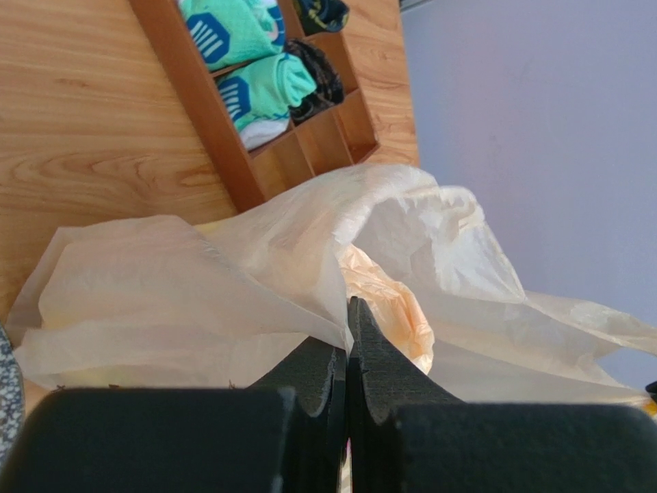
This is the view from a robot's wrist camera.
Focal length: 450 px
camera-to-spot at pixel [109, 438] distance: 31 millimetres.
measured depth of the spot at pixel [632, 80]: 697 millimetres.
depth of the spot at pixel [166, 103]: 434 millimetres.
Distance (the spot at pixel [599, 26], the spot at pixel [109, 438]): 904 millimetres.
